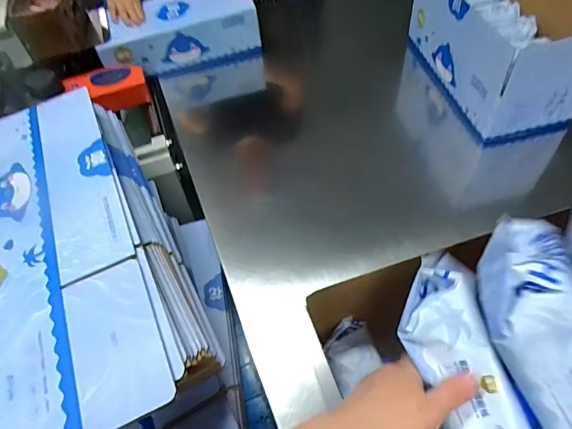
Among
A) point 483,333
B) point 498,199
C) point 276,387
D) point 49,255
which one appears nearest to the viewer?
point 483,333

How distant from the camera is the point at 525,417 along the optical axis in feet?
1.102

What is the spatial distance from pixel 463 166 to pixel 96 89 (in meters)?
0.905

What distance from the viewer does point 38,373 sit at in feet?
1.429

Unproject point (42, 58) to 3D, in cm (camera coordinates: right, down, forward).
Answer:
(-61.9, -39.7, 105.2)

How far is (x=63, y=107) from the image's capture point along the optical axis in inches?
28.63

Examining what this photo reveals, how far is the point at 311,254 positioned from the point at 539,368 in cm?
54.0

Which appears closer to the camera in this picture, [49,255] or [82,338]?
[82,338]

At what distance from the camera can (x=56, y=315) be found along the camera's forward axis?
47.6 centimetres

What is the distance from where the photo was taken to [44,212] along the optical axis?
58.6 cm

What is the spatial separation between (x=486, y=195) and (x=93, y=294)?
0.839 meters

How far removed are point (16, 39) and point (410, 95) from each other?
40.99 inches

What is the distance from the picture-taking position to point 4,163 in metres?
0.654

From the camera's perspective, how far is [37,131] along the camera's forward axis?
70.5 cm

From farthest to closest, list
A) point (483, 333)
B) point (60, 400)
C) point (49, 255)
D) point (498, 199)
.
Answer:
point (498, 199) → point (49, 255) → point (60, 400) → point (483, 333)

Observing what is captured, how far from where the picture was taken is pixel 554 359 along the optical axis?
30.6cm

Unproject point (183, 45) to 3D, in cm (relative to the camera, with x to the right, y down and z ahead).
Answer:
(-27.5, -45.2, 112.6)

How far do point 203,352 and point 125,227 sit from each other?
197 millimetres

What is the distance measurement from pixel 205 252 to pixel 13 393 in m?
0.639

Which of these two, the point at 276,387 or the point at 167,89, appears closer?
the point at 276,387

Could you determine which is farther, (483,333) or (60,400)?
(60,400)

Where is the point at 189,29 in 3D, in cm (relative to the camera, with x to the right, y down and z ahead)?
(-25.3, -48.5, 110.2)

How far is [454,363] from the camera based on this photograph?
1.161 ft
